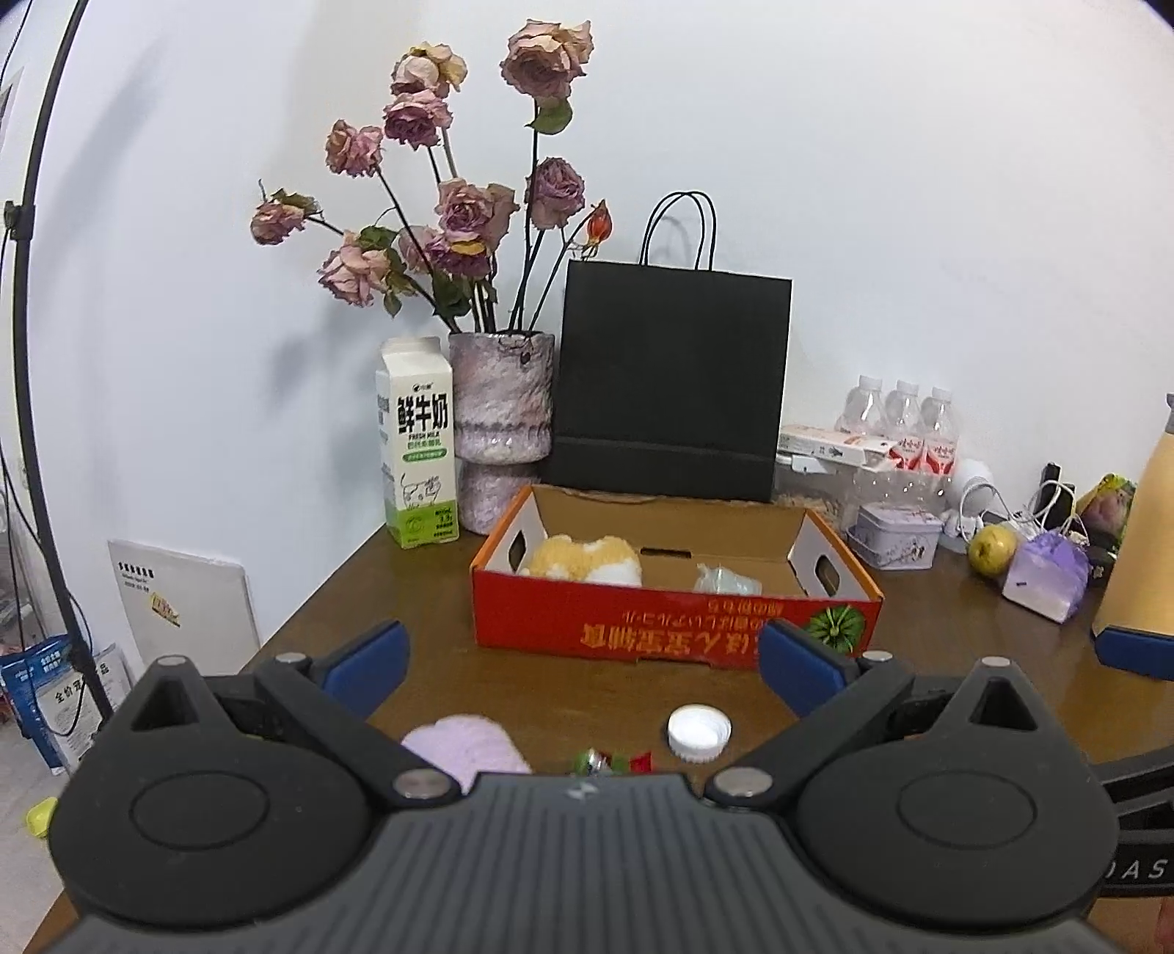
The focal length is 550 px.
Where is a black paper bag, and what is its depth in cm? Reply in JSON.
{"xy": [673, 381], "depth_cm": 58.8}
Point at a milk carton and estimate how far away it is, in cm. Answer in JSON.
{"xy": [417, 453], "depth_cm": 58.0}
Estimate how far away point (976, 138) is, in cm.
53.8
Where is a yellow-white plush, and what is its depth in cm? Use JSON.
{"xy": [583, 561], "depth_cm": 48.7}
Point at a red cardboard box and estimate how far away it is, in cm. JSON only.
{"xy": [660, 632], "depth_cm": 40.5}
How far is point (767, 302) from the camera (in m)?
0.55
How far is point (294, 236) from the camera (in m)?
0.66
